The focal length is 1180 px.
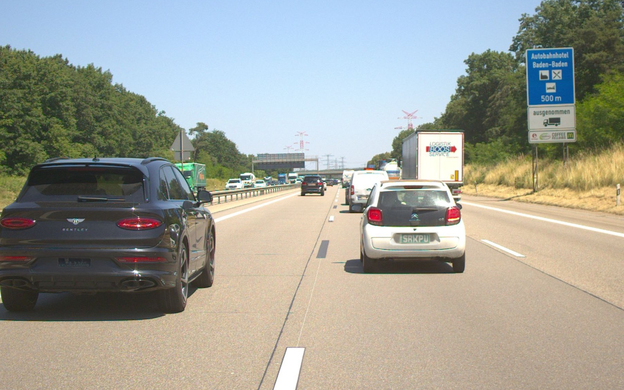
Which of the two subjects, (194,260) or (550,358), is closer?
(550,358)

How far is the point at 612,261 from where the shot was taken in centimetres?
2017

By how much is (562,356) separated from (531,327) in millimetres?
1884

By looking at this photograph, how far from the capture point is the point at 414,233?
1690cm

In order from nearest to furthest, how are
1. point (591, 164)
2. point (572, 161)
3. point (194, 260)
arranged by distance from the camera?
point (194, 260), point (591, 164), point (572, 161)

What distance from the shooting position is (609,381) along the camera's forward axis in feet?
28.0

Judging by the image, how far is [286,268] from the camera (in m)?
18.8

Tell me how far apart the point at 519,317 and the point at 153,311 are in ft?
13.0

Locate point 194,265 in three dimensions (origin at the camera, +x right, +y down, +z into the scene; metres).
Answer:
(-1.34, 0.79, 13.42)

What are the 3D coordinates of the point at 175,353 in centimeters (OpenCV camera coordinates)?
(-115, 133, 997)

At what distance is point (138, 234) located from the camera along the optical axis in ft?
34.0

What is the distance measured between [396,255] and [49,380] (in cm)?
878

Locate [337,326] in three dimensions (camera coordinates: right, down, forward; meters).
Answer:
(0.25, 1.30, 11.72)

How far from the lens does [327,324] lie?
39.2 ft

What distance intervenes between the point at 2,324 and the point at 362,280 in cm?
613

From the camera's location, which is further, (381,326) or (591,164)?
(591,164)

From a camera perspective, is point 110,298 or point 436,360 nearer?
point 436,360

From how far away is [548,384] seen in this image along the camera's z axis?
8.57 m

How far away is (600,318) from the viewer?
40.3 ft

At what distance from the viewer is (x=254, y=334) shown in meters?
11.1

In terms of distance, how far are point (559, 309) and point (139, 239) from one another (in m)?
5.17

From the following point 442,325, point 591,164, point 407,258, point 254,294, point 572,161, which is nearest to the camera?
point 442,325

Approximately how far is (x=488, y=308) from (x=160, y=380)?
5.63 metres
